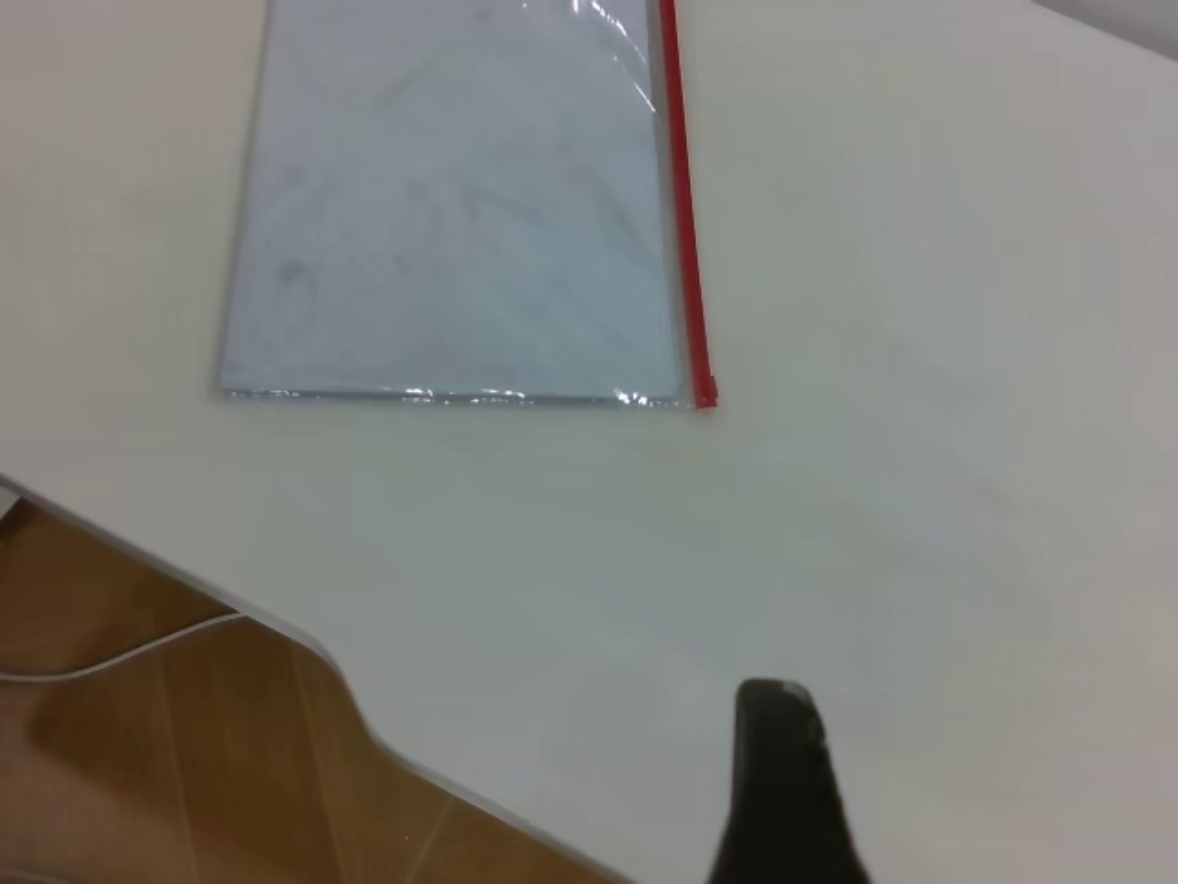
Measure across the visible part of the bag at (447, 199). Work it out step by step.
Physical size ≈ 22.9 cm
Edges: (244, 195), (691, 205)
Apparent size = √((691 − 244)² + (205 − 195)²) = 447 px
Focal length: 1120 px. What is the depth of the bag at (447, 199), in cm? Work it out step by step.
Distance from the camera = focal length × physical size / apparent size = 1120 × 22.9 / 447 = 57.4 cm
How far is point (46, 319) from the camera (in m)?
0.526
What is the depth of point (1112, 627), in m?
0.502
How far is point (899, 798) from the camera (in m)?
0.457
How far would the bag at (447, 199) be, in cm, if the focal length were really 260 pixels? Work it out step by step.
Distance from the camera = focal length × physical size / apparent size = 260 × 22.9 / 447 = 13.3 cm
